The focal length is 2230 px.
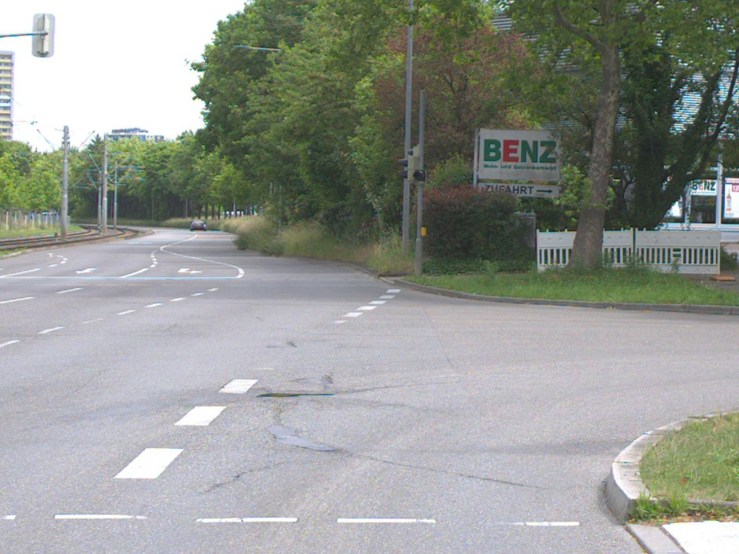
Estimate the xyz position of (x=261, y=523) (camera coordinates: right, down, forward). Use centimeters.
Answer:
(-54, 123, 1126)

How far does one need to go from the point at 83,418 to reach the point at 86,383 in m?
3.35

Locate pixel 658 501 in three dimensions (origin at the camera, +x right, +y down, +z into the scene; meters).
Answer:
(1.43, 1.11, 11.04)

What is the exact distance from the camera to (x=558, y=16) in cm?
4827

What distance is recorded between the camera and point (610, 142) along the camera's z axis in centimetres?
5301

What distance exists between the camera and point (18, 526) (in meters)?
10.9

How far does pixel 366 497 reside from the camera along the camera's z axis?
1236cm

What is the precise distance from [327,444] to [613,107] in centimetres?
3844

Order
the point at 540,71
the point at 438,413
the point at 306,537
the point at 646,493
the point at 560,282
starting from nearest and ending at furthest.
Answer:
1. the point at 306,537
2. the point at 646,493
3. the point at 438,413
4. the point at 560,282
5. the point at 540,71

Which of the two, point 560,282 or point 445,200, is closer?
point 560,282

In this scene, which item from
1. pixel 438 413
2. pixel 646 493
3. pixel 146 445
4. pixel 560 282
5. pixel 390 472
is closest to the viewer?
pixel 646 493

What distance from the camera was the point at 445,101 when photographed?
5138 centimetres

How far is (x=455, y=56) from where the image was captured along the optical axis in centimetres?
5087

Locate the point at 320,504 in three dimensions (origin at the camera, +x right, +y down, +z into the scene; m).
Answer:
(-0.27, 1.22, 12.04)

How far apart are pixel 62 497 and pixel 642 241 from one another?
125 feet

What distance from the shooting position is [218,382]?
20.0 metres

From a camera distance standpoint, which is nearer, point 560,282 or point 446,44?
point 560,282

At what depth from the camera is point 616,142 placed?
4647 centimetres

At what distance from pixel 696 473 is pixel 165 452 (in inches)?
145

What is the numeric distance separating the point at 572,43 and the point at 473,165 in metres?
7.26

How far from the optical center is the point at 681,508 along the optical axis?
11072 millimetres

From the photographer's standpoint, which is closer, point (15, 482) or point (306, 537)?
point (306, 537)

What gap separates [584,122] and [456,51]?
4732mm
